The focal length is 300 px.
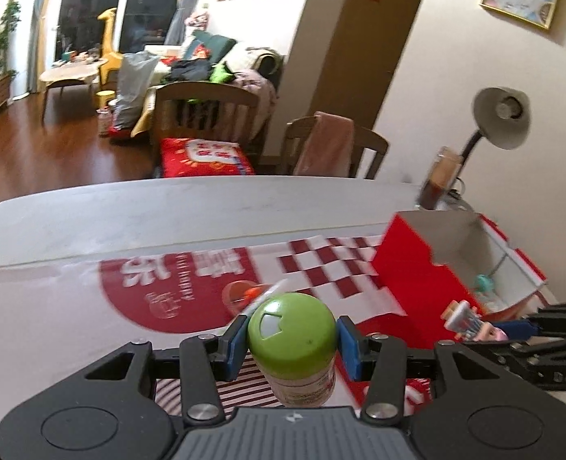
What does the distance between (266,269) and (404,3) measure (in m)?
2.569

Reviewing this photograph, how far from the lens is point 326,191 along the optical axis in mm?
647

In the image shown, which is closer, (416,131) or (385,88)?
(416,131)

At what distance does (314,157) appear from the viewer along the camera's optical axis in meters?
1.062

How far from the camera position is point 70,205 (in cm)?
41.3

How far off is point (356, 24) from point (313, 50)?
16.44 inches

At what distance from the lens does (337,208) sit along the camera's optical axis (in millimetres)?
600

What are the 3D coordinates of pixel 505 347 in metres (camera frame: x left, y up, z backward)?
(-0.142, -0.073, -0.145)

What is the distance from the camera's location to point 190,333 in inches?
12.14

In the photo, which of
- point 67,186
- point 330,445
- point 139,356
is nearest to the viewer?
point 330,445

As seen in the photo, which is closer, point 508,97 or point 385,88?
point 508,97

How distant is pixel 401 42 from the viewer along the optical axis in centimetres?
207.1

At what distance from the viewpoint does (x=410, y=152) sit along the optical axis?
110.4cm

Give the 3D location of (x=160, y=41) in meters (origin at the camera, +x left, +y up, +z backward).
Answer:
(1.742, 2.703, -3.481)

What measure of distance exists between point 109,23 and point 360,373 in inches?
181.93

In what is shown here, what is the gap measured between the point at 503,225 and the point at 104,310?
3.378ft

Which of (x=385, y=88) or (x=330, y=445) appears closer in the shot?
(x=330, y=445)

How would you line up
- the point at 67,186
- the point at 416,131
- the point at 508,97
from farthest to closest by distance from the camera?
1. the point at 67,186
2. the point at 416,131
3. the point at 508,97

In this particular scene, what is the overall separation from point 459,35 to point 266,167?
5.370ft

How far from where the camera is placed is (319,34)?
1.770 meters

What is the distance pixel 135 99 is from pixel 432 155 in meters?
2.012

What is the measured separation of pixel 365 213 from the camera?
0.613 meters

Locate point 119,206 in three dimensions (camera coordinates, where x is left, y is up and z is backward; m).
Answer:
(0.265, 0.042, -0.444)
